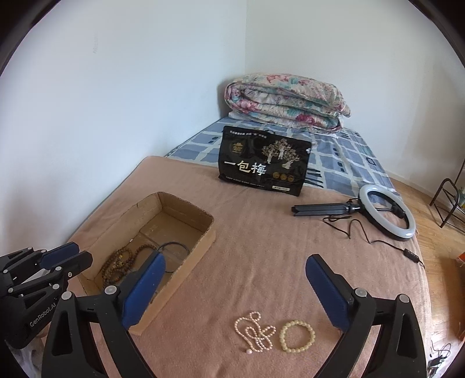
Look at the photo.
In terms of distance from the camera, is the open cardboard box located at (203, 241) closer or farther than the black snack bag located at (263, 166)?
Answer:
closer
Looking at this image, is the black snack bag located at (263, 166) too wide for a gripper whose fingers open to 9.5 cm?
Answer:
Yes.
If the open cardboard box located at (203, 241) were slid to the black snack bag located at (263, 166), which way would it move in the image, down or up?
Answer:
up
